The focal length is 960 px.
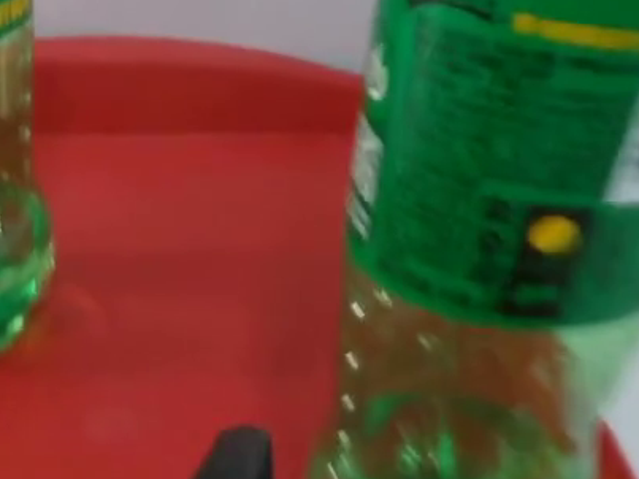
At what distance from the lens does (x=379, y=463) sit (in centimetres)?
19.8

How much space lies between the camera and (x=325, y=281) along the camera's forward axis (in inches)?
12.57

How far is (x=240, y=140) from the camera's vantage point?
1.267ft

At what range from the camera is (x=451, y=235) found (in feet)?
0.508

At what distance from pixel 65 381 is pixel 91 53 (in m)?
0.156

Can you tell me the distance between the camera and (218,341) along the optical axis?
0.949 feet

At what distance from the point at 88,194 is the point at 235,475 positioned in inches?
10.26

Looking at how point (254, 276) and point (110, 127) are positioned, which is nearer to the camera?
point (254, 276)

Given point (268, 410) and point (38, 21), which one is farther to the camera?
point (38, 21)

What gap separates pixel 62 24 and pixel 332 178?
12.7 cm

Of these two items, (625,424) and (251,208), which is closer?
(625,424)

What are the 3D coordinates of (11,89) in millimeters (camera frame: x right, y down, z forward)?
(-75, -37, 236)

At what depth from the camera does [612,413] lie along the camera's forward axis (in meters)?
0.285

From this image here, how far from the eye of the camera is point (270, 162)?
38.0 centimetres

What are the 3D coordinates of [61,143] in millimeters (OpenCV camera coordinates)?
(-100, -37, 373)

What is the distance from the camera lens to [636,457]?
27.1cm

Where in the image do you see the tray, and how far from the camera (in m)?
[126, 424], 0.258 m

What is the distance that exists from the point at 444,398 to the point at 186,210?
18.4cm
